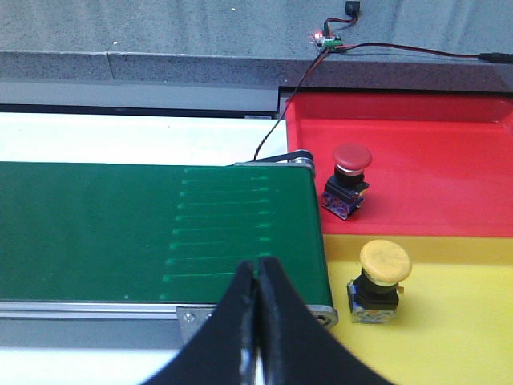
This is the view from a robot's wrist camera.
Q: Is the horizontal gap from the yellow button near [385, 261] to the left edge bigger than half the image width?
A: yes
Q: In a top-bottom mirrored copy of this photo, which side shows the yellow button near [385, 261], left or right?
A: right
